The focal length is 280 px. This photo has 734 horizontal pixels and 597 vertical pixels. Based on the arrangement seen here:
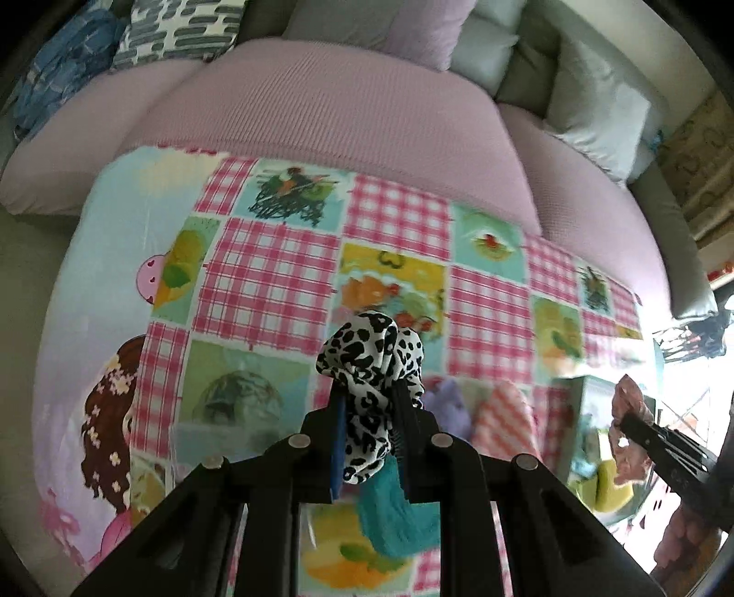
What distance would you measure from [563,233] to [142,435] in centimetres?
67.0

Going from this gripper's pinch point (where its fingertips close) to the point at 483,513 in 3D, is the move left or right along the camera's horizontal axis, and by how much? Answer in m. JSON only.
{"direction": "right", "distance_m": 0.026}

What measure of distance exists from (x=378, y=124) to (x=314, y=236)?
23.9 cm

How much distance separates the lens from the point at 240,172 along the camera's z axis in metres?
0.27

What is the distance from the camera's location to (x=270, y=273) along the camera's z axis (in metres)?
0.25

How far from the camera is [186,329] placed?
21.6cm

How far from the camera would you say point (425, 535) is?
13.5cm

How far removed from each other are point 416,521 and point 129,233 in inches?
14.64

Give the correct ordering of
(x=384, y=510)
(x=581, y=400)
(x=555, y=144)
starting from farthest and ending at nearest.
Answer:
(x=555, y=144) > (x=581, y=400) > (x=384, y=510)

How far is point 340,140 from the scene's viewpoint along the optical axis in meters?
0.34

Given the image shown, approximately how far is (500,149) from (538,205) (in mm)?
133

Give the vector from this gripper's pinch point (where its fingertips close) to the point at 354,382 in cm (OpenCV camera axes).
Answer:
(-0.4, -0.7, -1.6)

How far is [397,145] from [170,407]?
16.61 inches

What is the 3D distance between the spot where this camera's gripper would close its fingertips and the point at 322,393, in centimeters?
11.2

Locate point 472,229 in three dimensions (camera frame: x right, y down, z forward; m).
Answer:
(0.133, -0.107, 0.321)

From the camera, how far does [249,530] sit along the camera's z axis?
0.140 feet

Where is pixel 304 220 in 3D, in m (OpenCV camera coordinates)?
(-0.062, -0.098, 0.273)

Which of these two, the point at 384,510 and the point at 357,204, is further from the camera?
the point at 357,204

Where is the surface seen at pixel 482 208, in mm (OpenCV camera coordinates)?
(169, -155, 362)

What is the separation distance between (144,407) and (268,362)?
131mm

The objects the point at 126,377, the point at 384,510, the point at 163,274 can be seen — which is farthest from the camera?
the point at 163,274

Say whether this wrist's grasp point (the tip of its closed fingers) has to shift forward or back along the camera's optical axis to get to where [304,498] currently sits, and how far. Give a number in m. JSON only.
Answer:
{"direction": "back", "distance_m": 0.069}

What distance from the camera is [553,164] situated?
0.47 m

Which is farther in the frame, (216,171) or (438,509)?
(216,171)

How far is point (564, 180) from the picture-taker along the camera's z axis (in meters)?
0.46

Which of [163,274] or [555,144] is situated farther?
[555,144]

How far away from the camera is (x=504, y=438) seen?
0.22 meters
